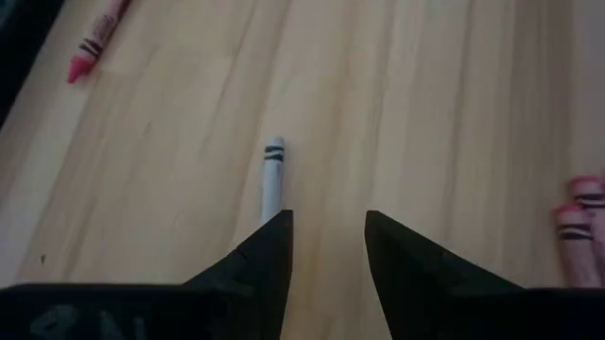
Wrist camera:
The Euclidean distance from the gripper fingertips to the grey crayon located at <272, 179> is 0.042 m.
